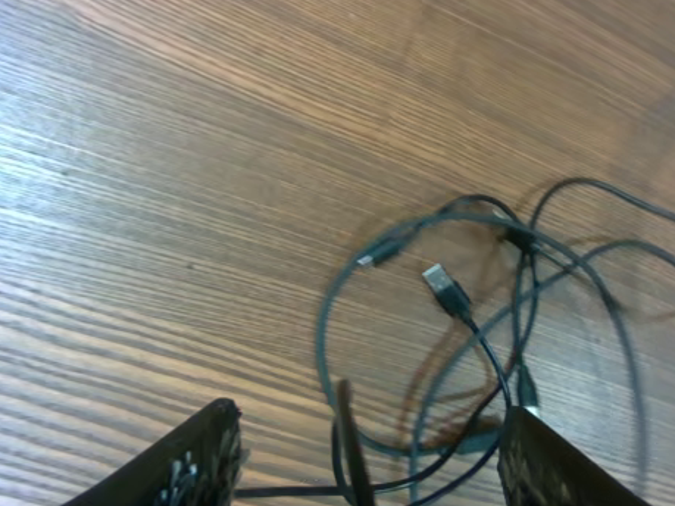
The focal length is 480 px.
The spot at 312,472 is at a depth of 0.239 metres.
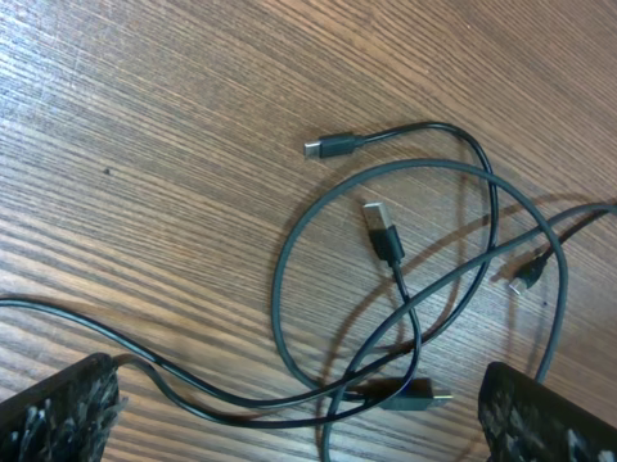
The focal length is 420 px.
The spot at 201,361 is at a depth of 0.186 metres.
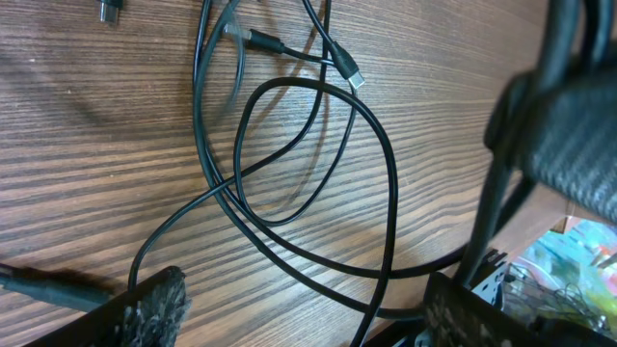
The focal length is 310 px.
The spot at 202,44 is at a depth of 0.156 metres.
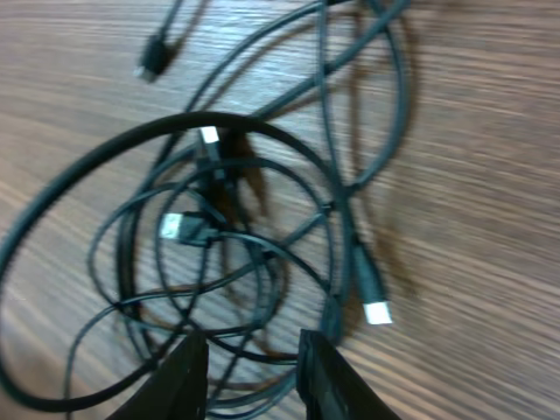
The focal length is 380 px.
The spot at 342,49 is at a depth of 0.145 metres.
